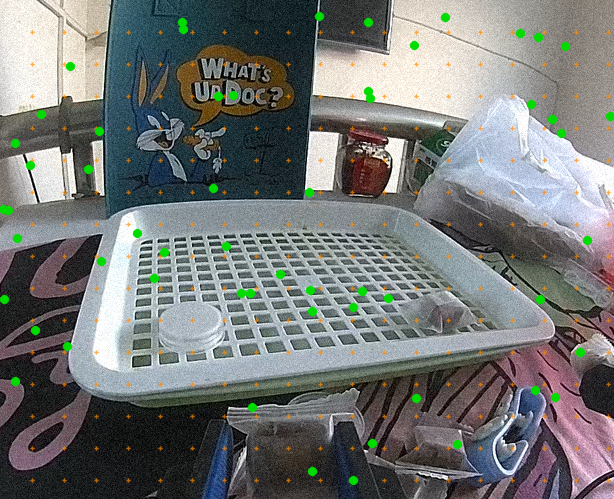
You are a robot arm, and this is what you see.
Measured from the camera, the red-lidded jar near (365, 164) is 24 inches away.
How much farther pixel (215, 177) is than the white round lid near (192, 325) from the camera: 11 inches.
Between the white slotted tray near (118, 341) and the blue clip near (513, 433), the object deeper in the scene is the white slotted tray.
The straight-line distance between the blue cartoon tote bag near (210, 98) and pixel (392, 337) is 14 inches.
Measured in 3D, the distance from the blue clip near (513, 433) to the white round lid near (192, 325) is 8 inches.
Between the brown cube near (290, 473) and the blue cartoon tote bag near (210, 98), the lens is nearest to the brown cube.
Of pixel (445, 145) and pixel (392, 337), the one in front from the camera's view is pixel (392, 337).
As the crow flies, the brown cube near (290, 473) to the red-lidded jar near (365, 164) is 21 inches.
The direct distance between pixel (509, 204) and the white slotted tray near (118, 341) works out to 19 inches.
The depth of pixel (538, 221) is 18 inches.
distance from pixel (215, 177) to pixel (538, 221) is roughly 16 inches
